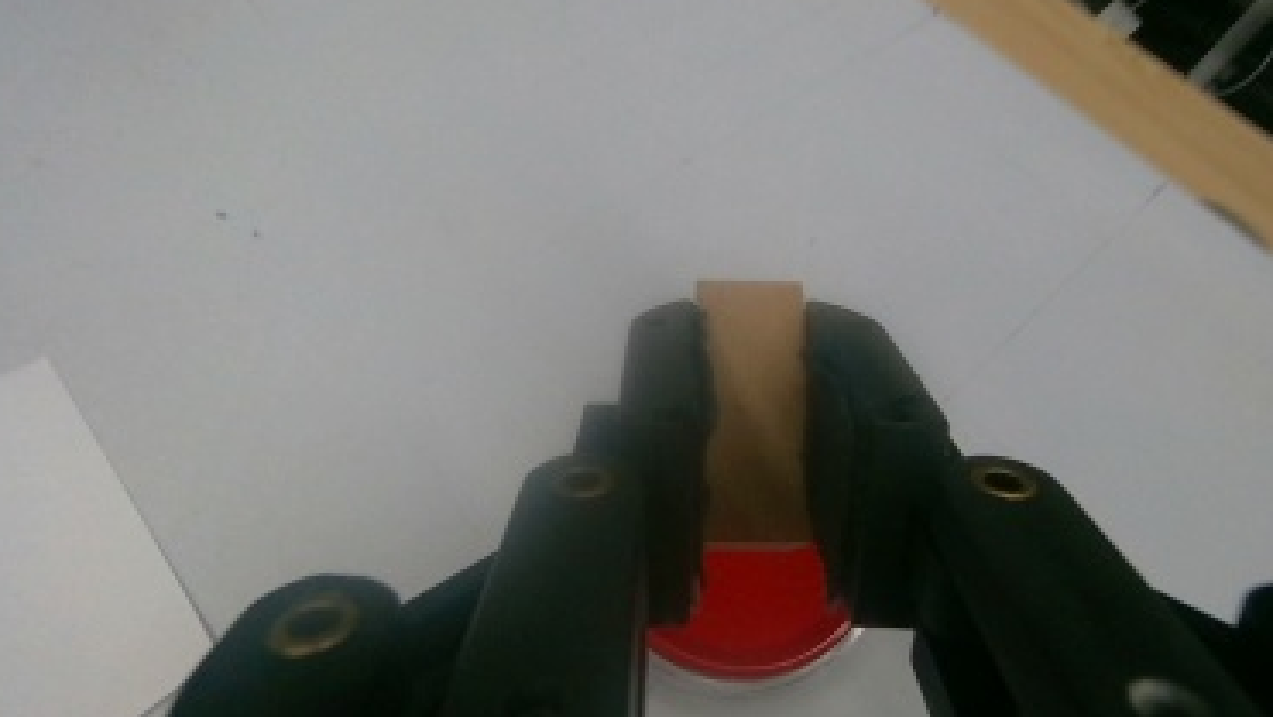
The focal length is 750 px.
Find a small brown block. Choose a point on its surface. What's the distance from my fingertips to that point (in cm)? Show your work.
Where the fingertips would meet: at (747, 389), depth ≈ 11.2 cm
Small brown block: at (753, 310), depth ≈ 10.5 cm
Forward = object depth − fingertip depth = 10.5 − 11.2 = -0.7 cm
Right of the fingertips ≈ 0.0 cm
Down from the fingertips ≈ -1.1 cm
Distance = √(forward² + right² + down²) = √((-0.7)² + 0.0² + (-1.1)²) = 1.3 cm
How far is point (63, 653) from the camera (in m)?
0.17
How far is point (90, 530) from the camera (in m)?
0.18
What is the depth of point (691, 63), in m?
0.29
